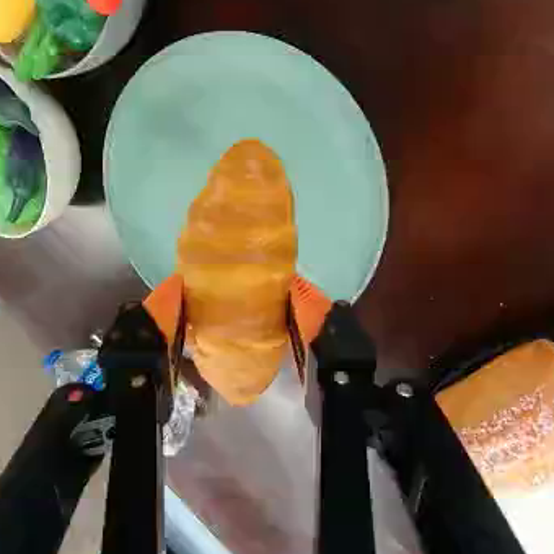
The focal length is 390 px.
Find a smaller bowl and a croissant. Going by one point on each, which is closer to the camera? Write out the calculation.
Smaller bowl: at (59, 139), depth ≈ 34.4 cm
Croissant: at (237, 248), depth ≈ 16.3 cm
Comparison: 16.3 < 34.4
Answer: croissant
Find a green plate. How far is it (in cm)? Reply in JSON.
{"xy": [211, 90], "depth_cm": 30.4}
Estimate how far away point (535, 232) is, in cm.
24.4
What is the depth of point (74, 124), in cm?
38.7
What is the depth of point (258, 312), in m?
0.167
